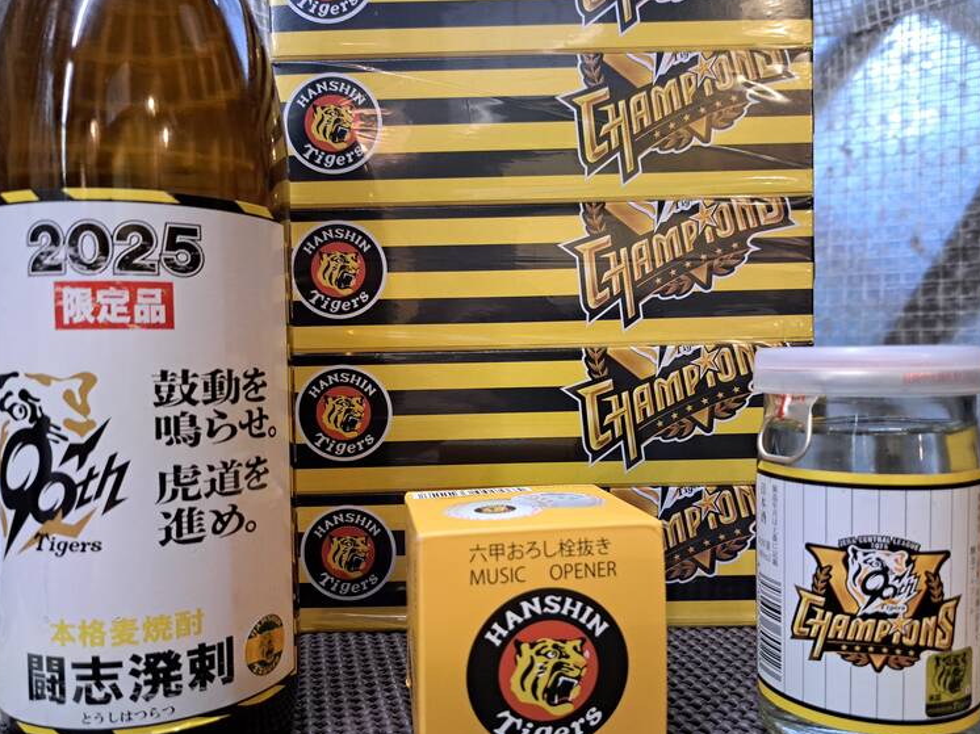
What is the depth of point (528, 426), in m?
0.350
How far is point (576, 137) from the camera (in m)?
0.345
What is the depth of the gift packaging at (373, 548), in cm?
38.0
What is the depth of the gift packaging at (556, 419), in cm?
37.8
